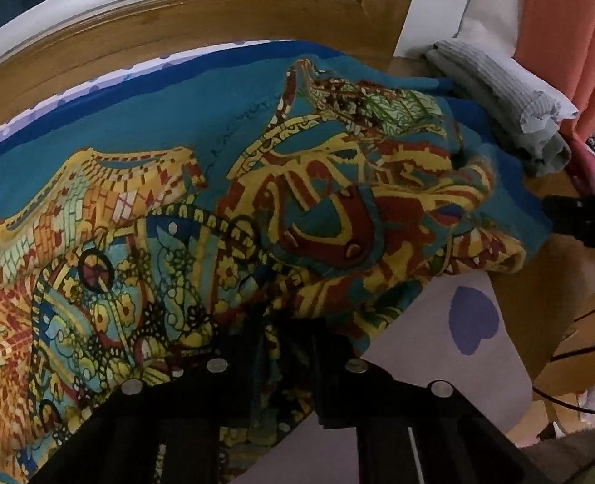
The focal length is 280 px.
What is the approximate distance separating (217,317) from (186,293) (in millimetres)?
18

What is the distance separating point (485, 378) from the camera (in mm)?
126

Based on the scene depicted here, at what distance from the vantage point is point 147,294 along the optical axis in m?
0.11

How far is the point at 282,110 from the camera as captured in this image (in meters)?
0.19

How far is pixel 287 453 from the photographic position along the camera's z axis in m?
0.10

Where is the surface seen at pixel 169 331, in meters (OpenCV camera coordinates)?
(-0.057, 0.040, 0.112)

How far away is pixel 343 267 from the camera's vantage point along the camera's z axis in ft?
0.40

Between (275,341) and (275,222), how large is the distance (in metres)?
0.05

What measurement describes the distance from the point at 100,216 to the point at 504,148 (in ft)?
1.38

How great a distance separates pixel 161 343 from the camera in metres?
0.11

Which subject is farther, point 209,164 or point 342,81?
point 342,81

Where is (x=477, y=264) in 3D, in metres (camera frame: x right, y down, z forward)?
(0.100, 0.012, 0.131)

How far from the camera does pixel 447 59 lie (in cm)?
29.9

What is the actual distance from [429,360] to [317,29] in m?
0.36

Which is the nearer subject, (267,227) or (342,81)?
(267,227)

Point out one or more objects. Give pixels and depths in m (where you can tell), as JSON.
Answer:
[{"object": "purple heart", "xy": [471, 316], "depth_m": 0.144}, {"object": "teal garment", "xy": [199, 229], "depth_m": 0.125}, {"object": "orange curtain", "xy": [572, 25]}]

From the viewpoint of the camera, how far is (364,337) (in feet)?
0.39
